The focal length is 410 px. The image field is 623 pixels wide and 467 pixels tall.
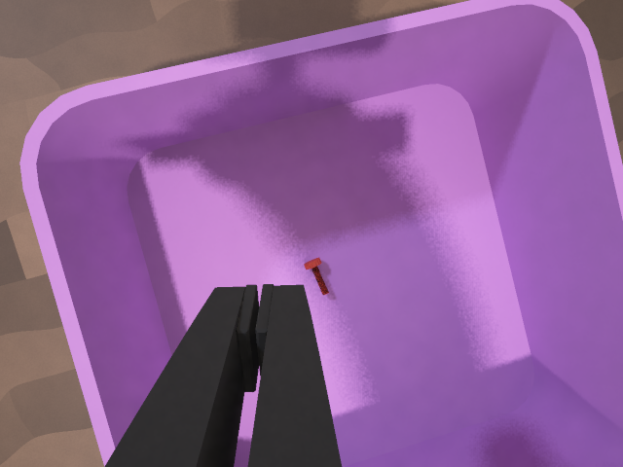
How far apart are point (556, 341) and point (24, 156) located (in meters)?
0.253

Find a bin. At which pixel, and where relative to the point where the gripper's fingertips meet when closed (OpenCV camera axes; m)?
(402, 214), offset (0.062, -0.027, 0.151)

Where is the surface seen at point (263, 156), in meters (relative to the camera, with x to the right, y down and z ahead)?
(-0.027, -0.043, 0.227)

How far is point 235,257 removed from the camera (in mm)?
227

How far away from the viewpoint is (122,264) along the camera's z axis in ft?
0.620

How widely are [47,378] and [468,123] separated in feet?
0.903

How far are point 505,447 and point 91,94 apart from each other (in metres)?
0.251

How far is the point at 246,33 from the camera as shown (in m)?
0.228

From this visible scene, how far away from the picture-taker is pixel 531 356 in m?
0.245

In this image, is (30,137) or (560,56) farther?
(560,56)

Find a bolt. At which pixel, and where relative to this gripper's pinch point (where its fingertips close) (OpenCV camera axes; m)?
(316, 273), offset (0.013, 0.006, 0.141)

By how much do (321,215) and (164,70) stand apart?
117 millimetres

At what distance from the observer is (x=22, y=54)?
21.7 cm

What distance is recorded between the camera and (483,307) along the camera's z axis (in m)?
0.242

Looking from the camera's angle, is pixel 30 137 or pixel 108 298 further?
pixel 108 298

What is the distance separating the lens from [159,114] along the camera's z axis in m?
0.168

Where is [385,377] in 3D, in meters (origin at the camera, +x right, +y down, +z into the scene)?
(0.043, 0.083, 0.237)

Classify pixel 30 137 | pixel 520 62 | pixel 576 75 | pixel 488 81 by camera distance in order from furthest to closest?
pixel 488 81
pixel 520 62
pixel 576 75
pixel 30 137

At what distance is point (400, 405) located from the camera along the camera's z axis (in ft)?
0.780
